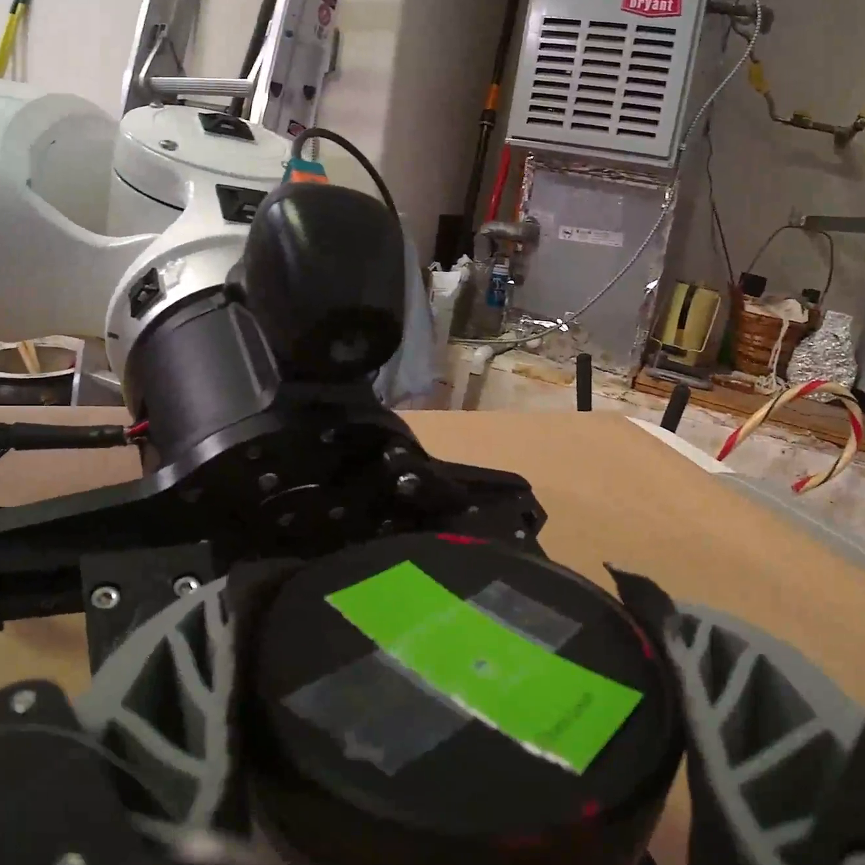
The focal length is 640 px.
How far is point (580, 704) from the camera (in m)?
0.089
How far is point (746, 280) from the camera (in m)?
1.616
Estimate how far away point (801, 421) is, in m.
1.246
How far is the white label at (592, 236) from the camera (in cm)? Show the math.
Actual span ≈ 15.4 cm
Edges: (558, 233), (624, 240)
Apparent span = sqrt((624 - 558)^2 + (240 - 233)^2) = 66 px
Distance = focal length * actual span / apparent span = 640 * 15.4 / 66 = 149.3 cm
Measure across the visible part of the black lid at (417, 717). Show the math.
Actual span ≈ 5.9 cm
Edges: (253, 687), (676, 766)
Apparent span = sqrt((676 - 253)^2 + (766 - 687)^2) = 430 px
